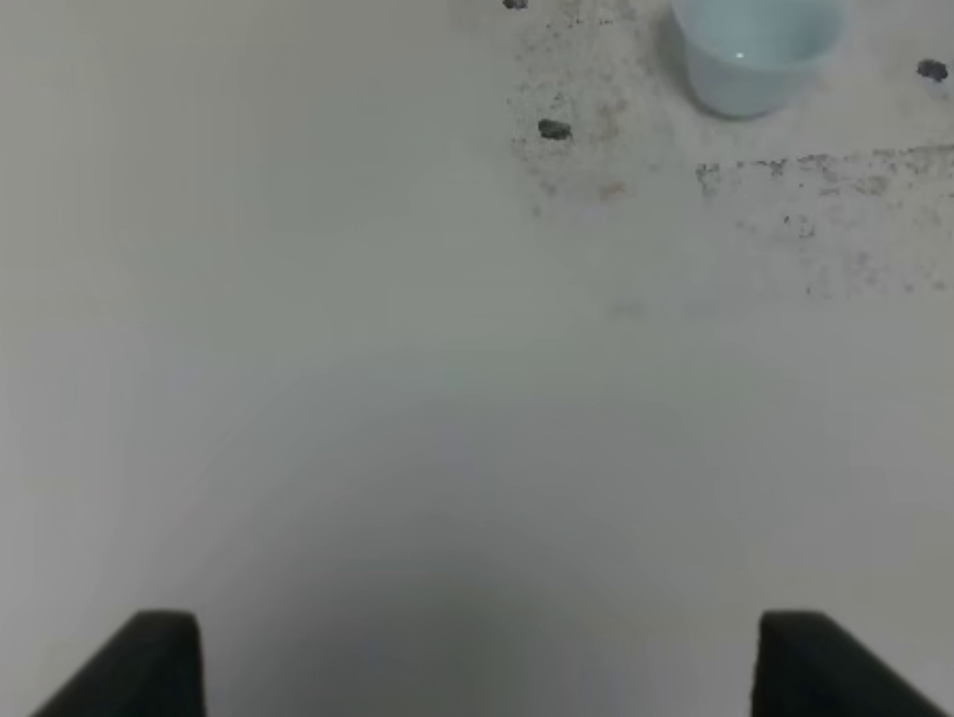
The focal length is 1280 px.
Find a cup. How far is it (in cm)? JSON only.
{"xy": [762, 15], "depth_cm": 44.3}
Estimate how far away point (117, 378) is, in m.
0.381
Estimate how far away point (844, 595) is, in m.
0.351
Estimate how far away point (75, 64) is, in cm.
45.1
